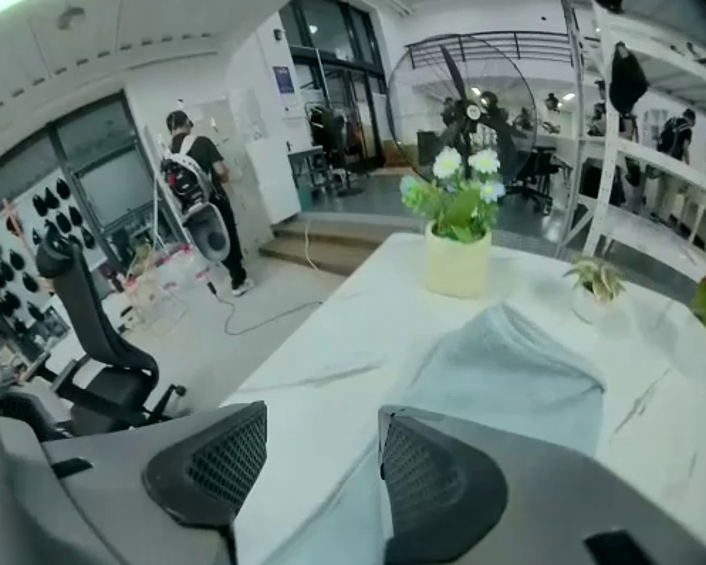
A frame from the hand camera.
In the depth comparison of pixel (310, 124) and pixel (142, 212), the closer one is pixel (142, 212).
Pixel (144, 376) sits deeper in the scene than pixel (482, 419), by 0.5 m.
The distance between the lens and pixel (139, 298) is 1.6 m.
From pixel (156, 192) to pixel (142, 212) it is 0.3 m.
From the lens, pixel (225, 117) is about 1.8 m away.
